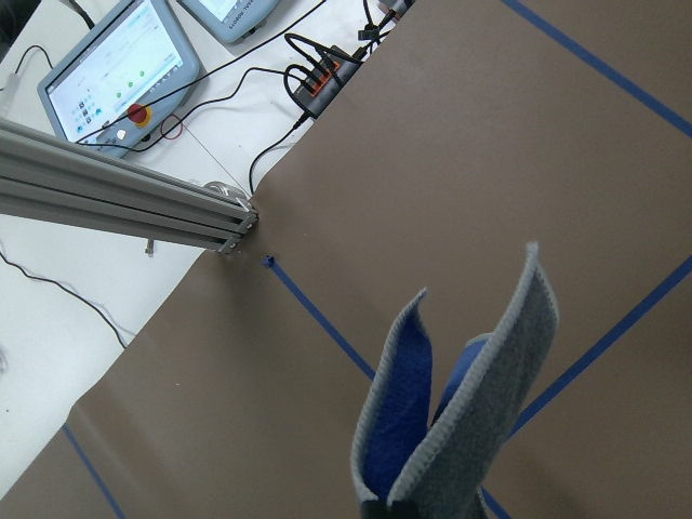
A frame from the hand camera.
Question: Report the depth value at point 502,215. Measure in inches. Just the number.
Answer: 20.7

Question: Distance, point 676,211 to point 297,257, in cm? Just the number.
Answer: 39.7

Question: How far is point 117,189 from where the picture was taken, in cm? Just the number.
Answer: 43.2

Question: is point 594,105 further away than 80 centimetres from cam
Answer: No.

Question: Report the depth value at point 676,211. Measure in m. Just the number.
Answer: 0.470

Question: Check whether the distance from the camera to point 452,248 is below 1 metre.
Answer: Yes.

